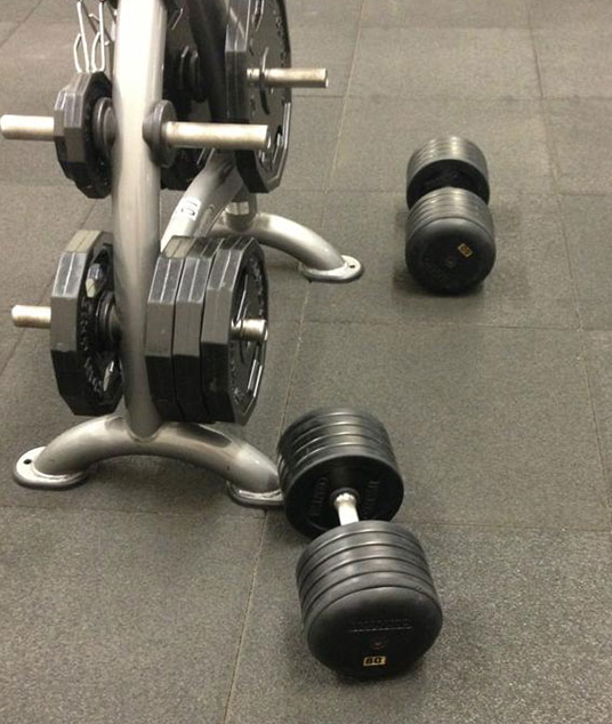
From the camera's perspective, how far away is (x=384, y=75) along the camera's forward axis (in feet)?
10.3

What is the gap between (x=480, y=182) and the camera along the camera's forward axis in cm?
231

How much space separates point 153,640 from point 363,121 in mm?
1921

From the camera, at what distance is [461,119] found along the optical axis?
2897mm

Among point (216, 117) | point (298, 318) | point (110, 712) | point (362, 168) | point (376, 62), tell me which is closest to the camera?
point (110, 712)

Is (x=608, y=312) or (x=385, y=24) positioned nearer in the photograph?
(x=608, y=312)

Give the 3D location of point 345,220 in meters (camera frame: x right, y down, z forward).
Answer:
(0.11, -0.41, 2.51)

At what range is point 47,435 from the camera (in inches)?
76.9

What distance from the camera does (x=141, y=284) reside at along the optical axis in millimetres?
1574

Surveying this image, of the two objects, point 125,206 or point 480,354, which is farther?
point 480,354

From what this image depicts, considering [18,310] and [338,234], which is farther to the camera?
[338,234]

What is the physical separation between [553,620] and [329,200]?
56.5 inches

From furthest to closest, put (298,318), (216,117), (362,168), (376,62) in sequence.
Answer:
1. (376,62)
2. (362,168)
3. (298,318)
4. (216,117)

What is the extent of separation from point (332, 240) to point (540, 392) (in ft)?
2.53

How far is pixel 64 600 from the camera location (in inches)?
64.5

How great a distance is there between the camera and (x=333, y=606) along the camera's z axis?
1360 millimetres

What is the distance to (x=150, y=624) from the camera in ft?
5.23

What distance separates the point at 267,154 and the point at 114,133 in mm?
442

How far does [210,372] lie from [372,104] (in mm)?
1786

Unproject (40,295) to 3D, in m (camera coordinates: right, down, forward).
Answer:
(-0.70, -0.18, 2.31)

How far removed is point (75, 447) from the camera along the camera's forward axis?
5.85 feet

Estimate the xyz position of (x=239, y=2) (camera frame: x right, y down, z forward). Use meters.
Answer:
(-0.13, -0.69, 1.66)

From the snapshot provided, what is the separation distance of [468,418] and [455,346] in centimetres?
24
